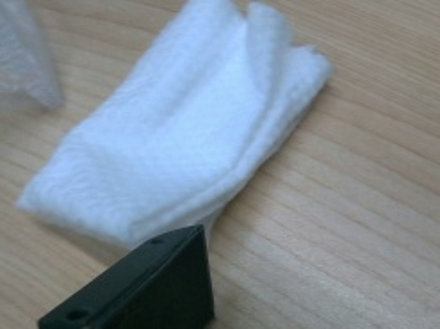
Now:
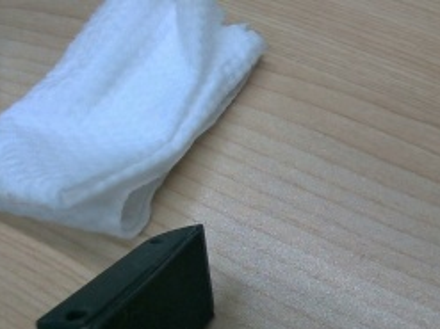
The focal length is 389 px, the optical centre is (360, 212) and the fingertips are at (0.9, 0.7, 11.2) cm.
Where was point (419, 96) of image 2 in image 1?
out of view
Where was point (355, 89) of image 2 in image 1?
[422, 122]
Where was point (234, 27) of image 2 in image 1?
[302, 49]
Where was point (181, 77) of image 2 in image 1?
[248, 100]
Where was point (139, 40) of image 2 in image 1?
[208, 59]
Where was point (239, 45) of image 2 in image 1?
[307, 69]
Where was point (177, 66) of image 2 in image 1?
[244, 88]
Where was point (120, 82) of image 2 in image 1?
[187, 102]
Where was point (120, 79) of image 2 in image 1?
[187, 98]
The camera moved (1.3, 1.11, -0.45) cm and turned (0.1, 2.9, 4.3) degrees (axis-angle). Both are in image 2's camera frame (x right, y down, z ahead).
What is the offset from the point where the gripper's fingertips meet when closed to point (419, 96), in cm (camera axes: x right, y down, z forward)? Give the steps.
Same point in image 1: out of view, so can't triangulate
Estimated depth ≈ 12.6 cm
Right of the camera = (x - centre x) × depth / focal length = (419 - 360) × 12.6 / 389 = 1.9 cm
Down from the camera = (y - centre y) × depth / focal length = (96 - 212) × 12.6 / 389 = -3.8 cm
From the fingertips = (right, down, depth) - fingertips = (1.9, -3.8, 12.6) - (0.9, 0.7, 11.2) = (1.0, -4.5, 1.4) cm
Would the fingertips close on that exact spot? no
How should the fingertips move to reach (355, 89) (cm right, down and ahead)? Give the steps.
Same point in image 1: (422, 122)
Lens distortion: small
Without the rotation = (422, 122) rotated by (-0.1, -2.9, -4.3) degrees = (395, 120)
Shift in x = 395 - 355 = 40 px
Pixels from centre = 395 - 360 = 35 px
Depth = (focal length × move right - pixels from centre × move ahead) / shift = (389 × 1.3 - 35 × (-0.45)) / 40 = (505.7 - (-15.75)) / 40 = 521.45 / 40 = 13.0 cm
Right of the camera = (x - centre x) × depth / focal length = (355 - 360) × 13.0 / 389 = -0.2 cm
Down from the camera = (y - centre y) × depth / focal length = (89 - 212) × 13.0 / 389 = -4.1 cm
From the fingertips = (right, down, depth) - fingertips = (-0.2, -4.1, 13.0) - (0.9, 0.7, 11.2) = (-1.1, -4.8, 1.8) cm
Would the fingertips close on that exact spot? no
